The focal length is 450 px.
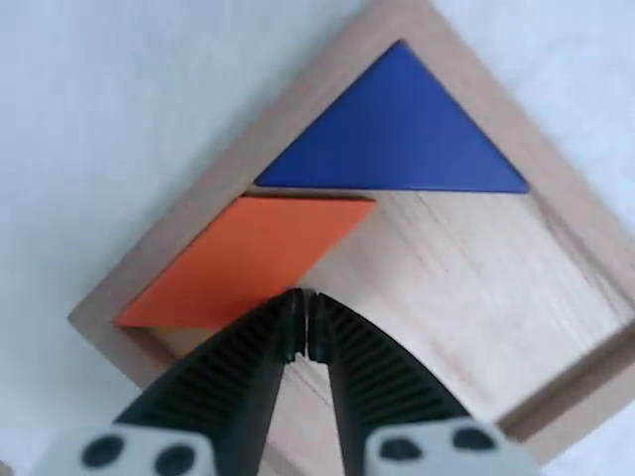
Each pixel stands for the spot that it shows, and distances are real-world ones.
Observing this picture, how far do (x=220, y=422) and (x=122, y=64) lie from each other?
9.3 cm

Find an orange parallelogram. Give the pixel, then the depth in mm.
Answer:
(248, 258), 129 mm

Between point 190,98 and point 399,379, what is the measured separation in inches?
3.43

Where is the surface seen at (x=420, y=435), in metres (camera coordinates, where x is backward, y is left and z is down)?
(-0.075, -0.018, 0.034)

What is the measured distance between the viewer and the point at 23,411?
0.472ft

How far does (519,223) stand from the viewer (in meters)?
0.129

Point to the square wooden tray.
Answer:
(557, 212)

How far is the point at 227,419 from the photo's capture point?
0.271ft

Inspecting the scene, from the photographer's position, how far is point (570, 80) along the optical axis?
11.7 centimetres

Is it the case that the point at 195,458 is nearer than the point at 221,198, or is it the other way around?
the point at 195,458

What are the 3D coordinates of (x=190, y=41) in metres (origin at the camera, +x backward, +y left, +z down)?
(-0.117, 0.032, -0.049)

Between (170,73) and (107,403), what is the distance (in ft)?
0.332

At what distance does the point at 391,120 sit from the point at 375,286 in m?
0.048

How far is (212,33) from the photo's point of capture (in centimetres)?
11.7

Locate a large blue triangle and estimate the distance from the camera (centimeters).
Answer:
(396, 130), 12.0 centimeters

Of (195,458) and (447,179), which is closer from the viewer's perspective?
(195,458)

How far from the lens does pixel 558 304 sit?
5.25 inches

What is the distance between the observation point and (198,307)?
133 millimetres

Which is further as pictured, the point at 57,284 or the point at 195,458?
the point at 57,284

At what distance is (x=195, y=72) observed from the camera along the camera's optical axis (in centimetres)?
11.9
